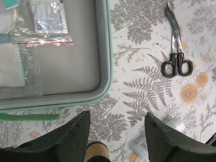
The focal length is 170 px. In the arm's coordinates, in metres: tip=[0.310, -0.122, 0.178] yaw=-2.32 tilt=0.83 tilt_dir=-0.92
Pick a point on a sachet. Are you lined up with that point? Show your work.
Sachet: pixel (49, 17)
Spot straight below the gripper: (101, 98)
Offset right in the image ≈ -0.086 m
Offset up in the image ≈ 0.135 m
Image right, in the arm's axes = (cos(yaw), sin(yaw)) = (cos(-2.32), sin(-2.32)) = (-0.681, -0.732)
Image up, in the arm's axes = (-sin(yaw), cos(yaw)) = (0.732, -0.681)
Move = offset right × image right + offset up × image up = -0.086 × (-0.681, -0.732) + 0.135 × (0.732, -0.681) = (0.157, -0.029) m
New position = tip + move = (0.310, -0.122) + (0.157, -0.029) = (0.467, -0.151) m
Distance to move = √(0.157² + (-0.029)²) = 0.160 m
Lined up (within 0.02 m)? 0.160 ≥ 0.02, so no
